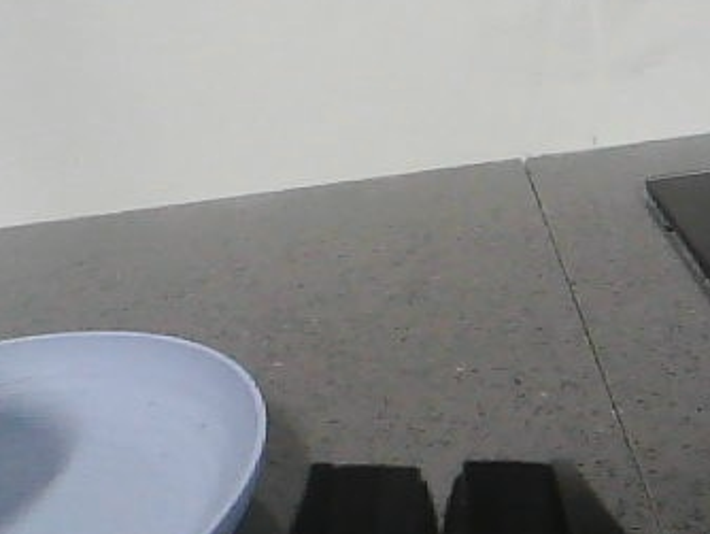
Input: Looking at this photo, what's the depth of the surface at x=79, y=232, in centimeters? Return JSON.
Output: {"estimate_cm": 67.8}
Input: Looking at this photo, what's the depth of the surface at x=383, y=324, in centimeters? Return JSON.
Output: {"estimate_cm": 46.4}
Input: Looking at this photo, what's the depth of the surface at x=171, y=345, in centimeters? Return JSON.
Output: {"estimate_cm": 40.7}
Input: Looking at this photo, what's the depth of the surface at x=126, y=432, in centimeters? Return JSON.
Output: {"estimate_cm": 38.8}
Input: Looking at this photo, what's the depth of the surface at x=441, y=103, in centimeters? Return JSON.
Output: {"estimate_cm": 67.8}
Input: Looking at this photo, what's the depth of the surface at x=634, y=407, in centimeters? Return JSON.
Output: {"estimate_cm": 35.9}
